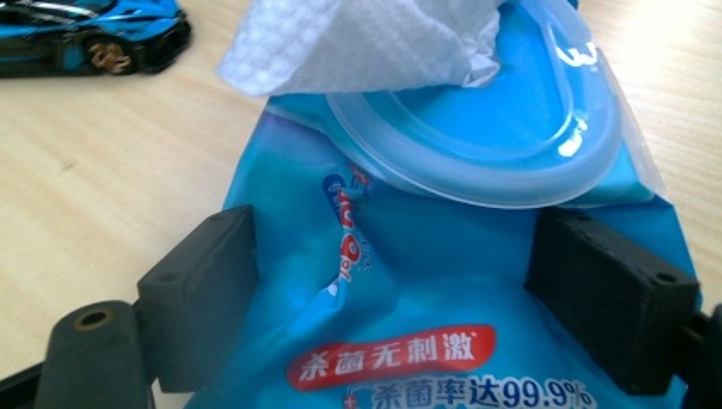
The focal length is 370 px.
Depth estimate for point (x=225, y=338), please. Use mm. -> 77 mm
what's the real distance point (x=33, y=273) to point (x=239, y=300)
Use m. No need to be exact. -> 0.10 m
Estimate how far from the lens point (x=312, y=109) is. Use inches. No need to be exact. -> 4 in
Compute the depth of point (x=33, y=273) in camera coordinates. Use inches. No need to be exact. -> 5 in
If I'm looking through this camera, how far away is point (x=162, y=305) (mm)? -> 63 mm
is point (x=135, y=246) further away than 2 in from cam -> yes
